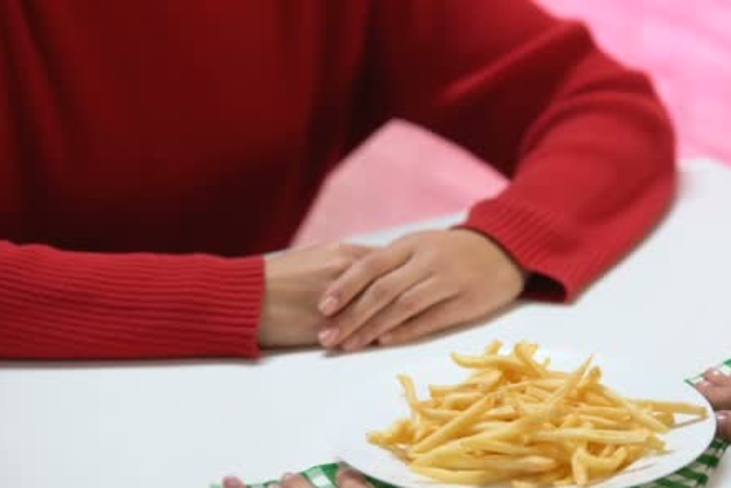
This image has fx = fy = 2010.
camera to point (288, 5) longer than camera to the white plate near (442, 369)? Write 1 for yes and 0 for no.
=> 1
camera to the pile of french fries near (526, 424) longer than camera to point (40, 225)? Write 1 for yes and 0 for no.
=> 0
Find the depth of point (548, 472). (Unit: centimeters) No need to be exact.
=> ~128 centimeters
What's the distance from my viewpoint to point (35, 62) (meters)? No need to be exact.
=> ~1.72 meters
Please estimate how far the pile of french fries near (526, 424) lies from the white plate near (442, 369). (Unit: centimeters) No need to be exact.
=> ~18 centimeters
